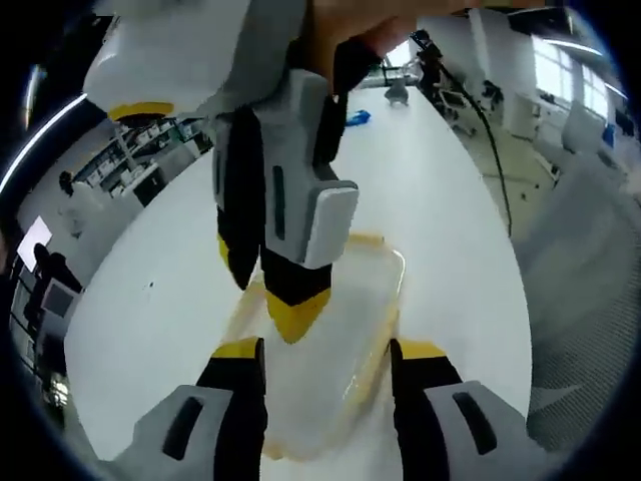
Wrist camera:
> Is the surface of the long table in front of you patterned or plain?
It is plain white, with only a tiny dark speck or so on it.
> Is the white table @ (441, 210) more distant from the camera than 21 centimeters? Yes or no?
yes
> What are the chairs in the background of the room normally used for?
They are normally used for sitting on.
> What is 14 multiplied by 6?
84
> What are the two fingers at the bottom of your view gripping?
They are open with a gap between them and don't appear to be gripping anything.
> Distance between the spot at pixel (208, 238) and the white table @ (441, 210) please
40.5 centimeters
